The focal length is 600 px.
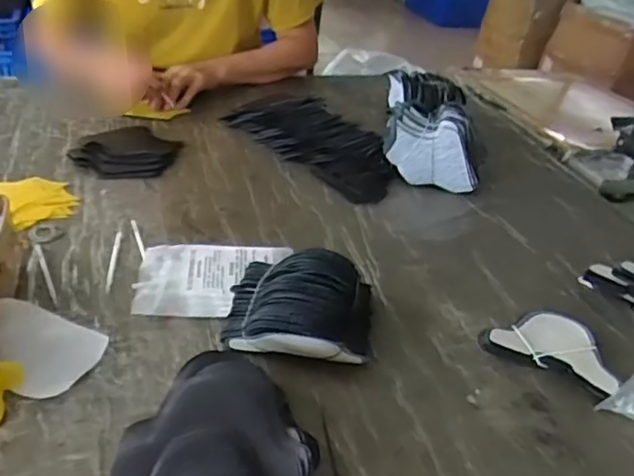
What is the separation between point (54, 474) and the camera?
46.7 centimetres

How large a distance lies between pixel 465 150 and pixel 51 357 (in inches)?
22.86

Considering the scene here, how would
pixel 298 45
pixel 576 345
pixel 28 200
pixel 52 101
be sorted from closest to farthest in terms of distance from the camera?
pixel 576 345 < pixel 28 200 < pixel 52 101 < pixel 298 45

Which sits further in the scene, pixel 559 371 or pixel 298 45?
pixel 298 45

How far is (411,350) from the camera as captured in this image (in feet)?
2.016

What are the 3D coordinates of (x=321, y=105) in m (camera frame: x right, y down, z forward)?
(0.008, -0.218, 0.980)

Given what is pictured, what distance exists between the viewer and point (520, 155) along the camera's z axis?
3.324 ft

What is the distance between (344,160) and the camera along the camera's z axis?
0.880 metres

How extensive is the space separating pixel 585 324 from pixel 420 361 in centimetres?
19.2

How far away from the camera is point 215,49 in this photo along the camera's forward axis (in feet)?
3.583

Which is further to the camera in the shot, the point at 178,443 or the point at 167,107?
the point at 167,107

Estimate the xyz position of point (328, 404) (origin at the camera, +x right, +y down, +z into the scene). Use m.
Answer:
(0.011, 0.154, 0.551)

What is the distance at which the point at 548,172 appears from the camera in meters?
0.952

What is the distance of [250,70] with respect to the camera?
108.4 cm

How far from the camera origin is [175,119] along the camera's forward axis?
0.988 meters

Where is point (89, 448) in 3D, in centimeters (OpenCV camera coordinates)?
(-18.7, 17.3, 49.0)

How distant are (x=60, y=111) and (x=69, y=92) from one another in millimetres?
59

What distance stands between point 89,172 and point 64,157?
56mm

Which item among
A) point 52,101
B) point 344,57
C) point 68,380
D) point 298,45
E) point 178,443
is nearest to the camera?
point 178,443

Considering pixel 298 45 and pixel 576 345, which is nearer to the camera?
pixel 576 345

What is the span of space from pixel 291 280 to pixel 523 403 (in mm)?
253

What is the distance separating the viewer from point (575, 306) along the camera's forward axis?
681 mm

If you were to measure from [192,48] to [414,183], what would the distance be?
492 mm
